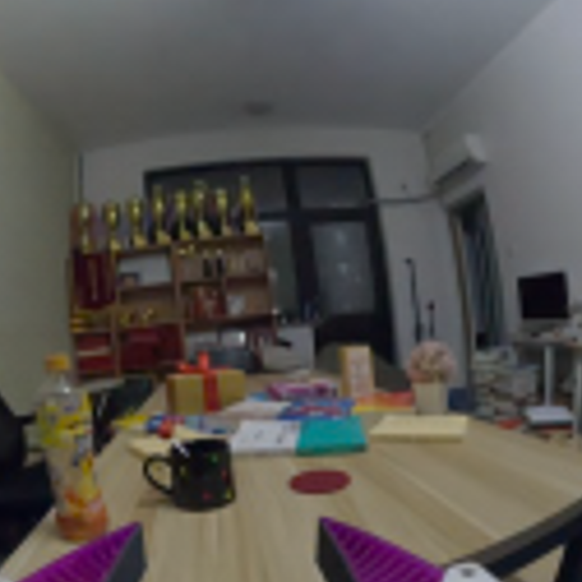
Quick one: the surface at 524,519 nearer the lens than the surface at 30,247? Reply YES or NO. YES
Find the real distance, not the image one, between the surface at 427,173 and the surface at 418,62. approximately 168 cm
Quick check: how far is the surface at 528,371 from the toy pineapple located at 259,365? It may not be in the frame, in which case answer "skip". skip
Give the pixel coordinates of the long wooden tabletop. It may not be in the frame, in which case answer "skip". 404,515
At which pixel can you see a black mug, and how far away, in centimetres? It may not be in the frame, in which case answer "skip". 196,473, 45 cm
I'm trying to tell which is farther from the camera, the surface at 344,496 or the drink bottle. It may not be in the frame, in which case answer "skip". the surface at 344,496
